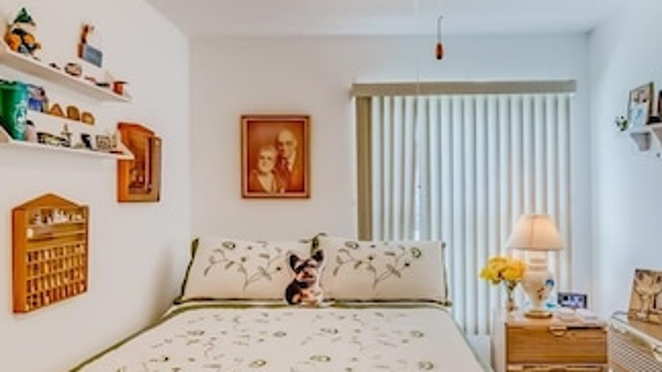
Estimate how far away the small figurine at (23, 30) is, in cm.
189.7
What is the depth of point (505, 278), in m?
3.36
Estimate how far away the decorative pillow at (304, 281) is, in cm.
309.2
